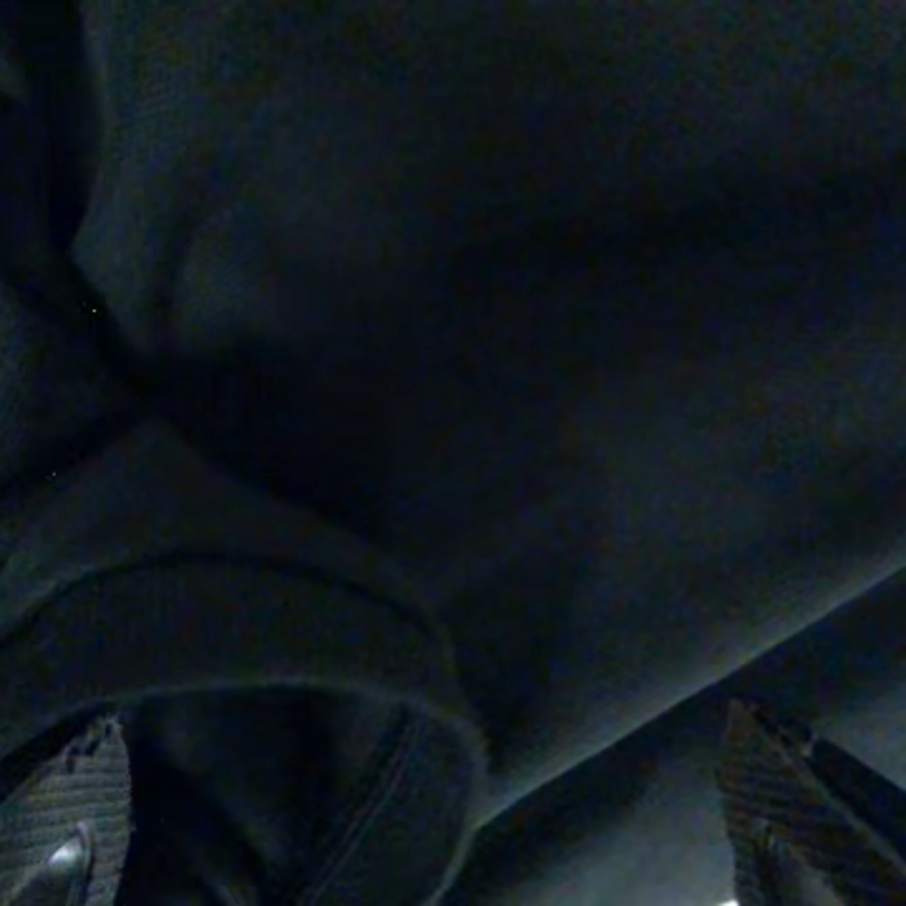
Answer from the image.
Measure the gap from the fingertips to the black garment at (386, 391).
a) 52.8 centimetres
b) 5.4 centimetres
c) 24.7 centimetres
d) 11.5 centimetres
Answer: b) 5.4 centimetres
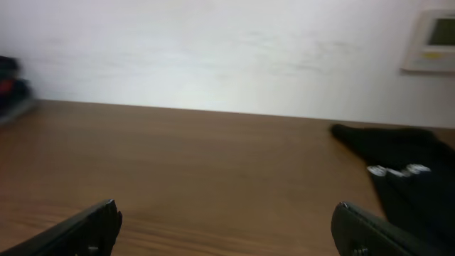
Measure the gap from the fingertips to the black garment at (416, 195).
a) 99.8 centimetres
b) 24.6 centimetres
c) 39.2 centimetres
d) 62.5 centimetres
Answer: c) 39.2 centimetres
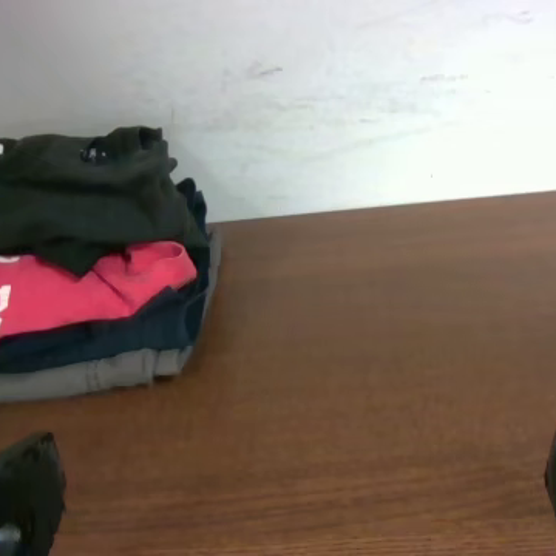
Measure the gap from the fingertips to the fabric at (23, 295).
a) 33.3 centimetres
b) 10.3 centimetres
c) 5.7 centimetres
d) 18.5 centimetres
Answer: a) 33.3 centimetres
